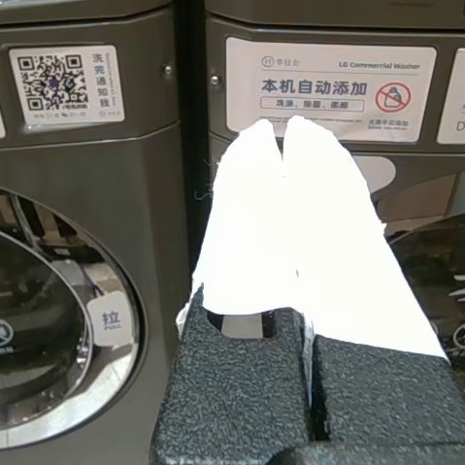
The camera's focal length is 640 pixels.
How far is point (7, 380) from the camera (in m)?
0.889
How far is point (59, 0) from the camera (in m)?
0.559
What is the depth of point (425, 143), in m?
0.625
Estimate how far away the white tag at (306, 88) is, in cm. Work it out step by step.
Physical size ≈ 18.7 cm
Edge pixels: (227, 85), (427, 95)
Size in the image = √((427 - 227)² + (95 - 85)²) = 200 px
Distance from the camera = focal length · physical size / size in the image = 640 · 18.7 / 200 = 59.8 cm
